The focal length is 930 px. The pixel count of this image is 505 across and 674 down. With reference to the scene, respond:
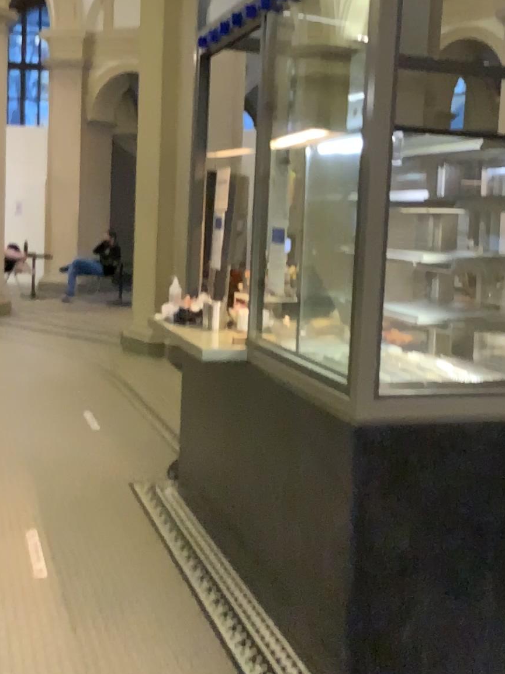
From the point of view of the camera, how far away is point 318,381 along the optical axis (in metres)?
3.23

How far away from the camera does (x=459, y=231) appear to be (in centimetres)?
377

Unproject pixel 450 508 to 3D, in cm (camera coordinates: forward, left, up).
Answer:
(309, -66, -57)

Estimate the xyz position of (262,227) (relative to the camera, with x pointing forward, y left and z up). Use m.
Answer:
(3.96, -0.04, 0.46)

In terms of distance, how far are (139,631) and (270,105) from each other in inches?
84.5

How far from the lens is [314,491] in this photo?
3182 mm

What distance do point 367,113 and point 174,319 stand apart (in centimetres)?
173

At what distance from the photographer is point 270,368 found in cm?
356

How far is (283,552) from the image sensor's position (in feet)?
11.6

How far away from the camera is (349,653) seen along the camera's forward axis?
3076mm

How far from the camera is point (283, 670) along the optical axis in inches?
127

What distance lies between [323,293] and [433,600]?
1.65 meters

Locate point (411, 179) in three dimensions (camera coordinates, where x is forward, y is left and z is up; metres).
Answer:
(3.81, -0.66, 0.65)

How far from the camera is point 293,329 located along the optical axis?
3.95 meters

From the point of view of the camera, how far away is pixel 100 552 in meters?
4.26
